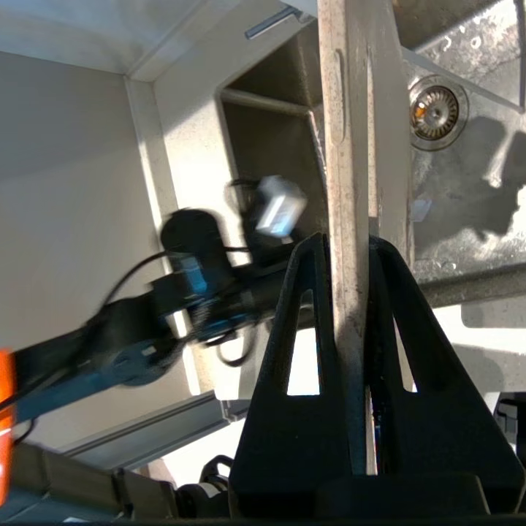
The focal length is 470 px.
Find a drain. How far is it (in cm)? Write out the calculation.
Location: (435, 96)
Edge pixels: (438, 76), (439, 148)
Apparent span = √((439 - 438)² + (148 - 76)²) = 72 px
True span ≈ 11.1 cm
Depth = focal length · true span / apparent span = 470 · 11.1 / 72 = 72.5 cm
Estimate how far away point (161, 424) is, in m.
0.811
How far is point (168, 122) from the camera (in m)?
0.857
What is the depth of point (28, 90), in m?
0.722
